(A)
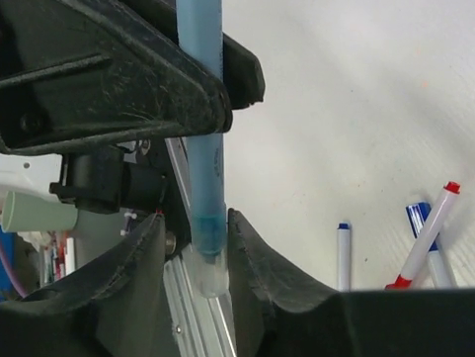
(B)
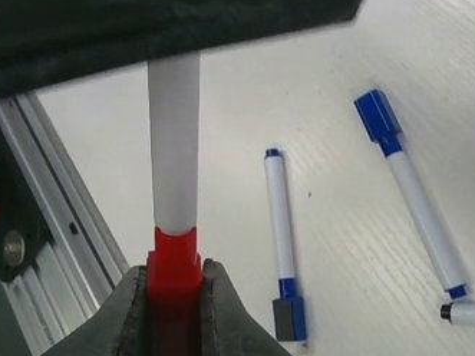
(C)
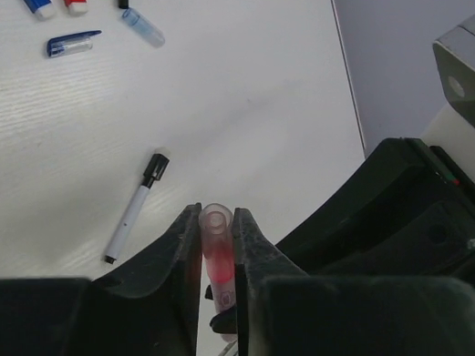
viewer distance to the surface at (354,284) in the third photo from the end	31 cm.
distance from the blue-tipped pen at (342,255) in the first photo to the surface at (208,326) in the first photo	18 cm.
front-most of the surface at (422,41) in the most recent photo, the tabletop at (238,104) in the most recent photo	The tabletop at (238,104) in the most recent photo.
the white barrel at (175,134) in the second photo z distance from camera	11 cm.
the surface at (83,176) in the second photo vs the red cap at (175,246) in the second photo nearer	The red cap at (175,246) in the second photo.
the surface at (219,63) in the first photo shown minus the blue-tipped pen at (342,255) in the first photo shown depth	-22 cm.
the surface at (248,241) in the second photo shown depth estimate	33 cm.
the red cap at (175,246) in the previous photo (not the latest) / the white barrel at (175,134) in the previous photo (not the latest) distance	3 cm.
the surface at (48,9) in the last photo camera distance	25 cm.
